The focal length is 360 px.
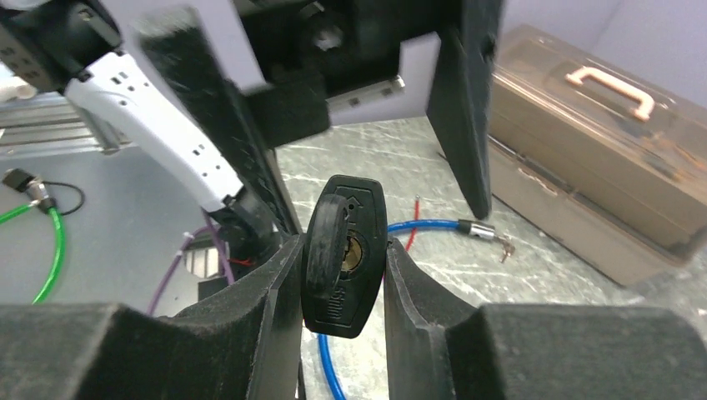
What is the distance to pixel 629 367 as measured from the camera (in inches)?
1.18

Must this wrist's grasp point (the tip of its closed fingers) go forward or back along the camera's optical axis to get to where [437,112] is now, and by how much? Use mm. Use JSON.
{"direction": "forward", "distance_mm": 44}

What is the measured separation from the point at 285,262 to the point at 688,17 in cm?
82.9

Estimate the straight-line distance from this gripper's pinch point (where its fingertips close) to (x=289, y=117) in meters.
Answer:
0.079

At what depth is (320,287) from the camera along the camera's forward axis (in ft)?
0.397

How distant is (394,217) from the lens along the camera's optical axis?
2.063 feet

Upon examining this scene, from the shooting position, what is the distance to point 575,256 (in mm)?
603

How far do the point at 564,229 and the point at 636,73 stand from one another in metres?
0.384

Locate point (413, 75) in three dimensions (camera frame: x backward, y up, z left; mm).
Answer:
(-736, 250, -108)

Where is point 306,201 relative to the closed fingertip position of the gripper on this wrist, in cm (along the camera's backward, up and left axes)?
(-48.9, 1.4, 8.9)

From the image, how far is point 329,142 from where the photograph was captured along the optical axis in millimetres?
727

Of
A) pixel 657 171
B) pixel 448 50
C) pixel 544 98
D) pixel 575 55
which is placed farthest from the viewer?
pixel 575 55

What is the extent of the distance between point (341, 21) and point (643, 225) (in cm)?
53.8

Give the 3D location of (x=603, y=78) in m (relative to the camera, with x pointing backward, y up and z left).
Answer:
(-0.545, 0.182, -0.370)

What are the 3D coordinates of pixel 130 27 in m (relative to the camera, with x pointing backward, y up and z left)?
(-0.539, 0.258, 0.346)

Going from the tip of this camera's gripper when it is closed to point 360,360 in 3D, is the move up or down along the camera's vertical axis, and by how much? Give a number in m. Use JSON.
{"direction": "down", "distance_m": 0.200}

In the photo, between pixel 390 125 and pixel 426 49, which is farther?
pixel 390 125

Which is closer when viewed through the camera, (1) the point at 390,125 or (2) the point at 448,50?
(2) the point at 448,50

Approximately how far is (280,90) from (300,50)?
20 millimetres

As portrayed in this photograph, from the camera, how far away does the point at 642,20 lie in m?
0.680

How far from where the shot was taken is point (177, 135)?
1.333 feet

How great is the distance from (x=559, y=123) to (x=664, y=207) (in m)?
0.170

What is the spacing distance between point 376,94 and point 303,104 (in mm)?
45

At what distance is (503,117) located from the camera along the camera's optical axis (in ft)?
1.870

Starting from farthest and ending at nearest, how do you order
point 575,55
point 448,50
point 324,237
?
point 575,55 → point 448,50 → point 324,237

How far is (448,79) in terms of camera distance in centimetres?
16.8

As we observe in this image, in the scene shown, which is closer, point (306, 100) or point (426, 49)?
point (306, 100)
